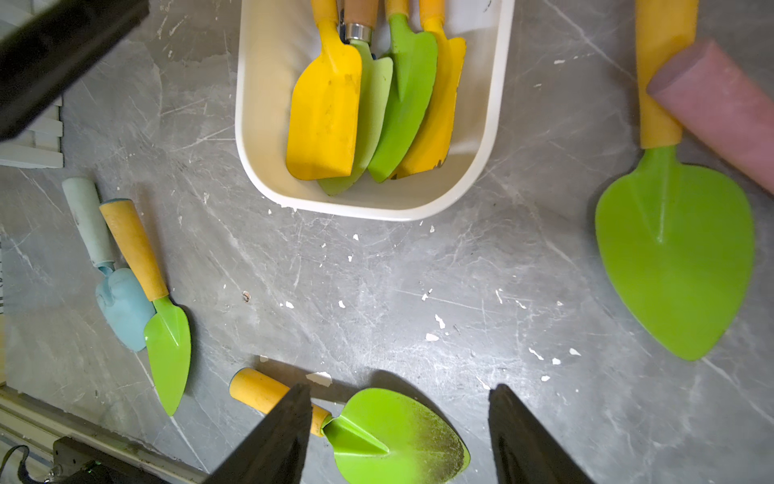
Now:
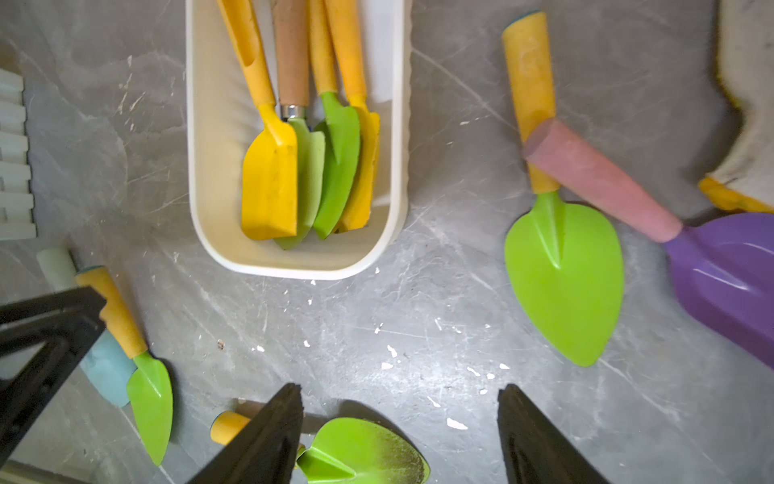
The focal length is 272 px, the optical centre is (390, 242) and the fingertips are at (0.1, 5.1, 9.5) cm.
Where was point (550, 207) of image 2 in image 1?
[665, 165]
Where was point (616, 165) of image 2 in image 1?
out of view
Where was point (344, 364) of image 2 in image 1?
[382, 331]
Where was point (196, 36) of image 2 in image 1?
out of view
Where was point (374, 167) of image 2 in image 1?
[452, 104]
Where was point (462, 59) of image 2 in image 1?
out of view
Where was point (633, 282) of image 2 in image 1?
[759, 267]
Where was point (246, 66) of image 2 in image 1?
out of view
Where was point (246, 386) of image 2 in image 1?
[270, 344]
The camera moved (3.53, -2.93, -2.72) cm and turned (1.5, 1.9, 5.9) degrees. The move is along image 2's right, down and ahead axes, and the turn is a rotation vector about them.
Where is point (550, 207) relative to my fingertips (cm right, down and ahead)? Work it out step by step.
In image 1: (665, 165)
Lens distortion: small
With the camera's turn undone = (665, 165) rotated by (-1.5, -1.9, -5.9) degrees = (637, 149)
Disparity in x = 637 - 550 = 87 px
Pixels from centre = 637 - 390 = 247 px
Depth = (focal length * move right - pixels from centre * move ahead) / disparity = (272 * 3.53 - 247 * (-2.72)) / 87 = (960.16 - (-671.84)) / 87 = 1632 / 87 = 18.8 cm
Right of the camera = (x - centre x) * depth / focal length = (550 - 390) * 18.8 / 272 = 11.1 cm
Down from the camera = (y - centre y) * depth / focal length = (207 - 242) * 18.8 / 272 = -2.4 cm
Offset = (right, down, depth) - fingertips = (11.1, -2.4, 18.8) - (0.1, 5.1, 9.5) = (11.0, -7.5, 9.3) cm
Between the fingers? no
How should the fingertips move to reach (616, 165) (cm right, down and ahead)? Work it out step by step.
In image 1: out of view, so can't triangulate
Depth: about 16.0 cm
Right of the camera: about 13.3 cm
Down from the camera: about -4.2 cm
Offset = (right, down, depth) - fingertips = (13.3, -4.2, 16.0) - (0.1, 5.1, 9.5) = (13.2, -9.3, 6.5) cm
Between the fingers? no
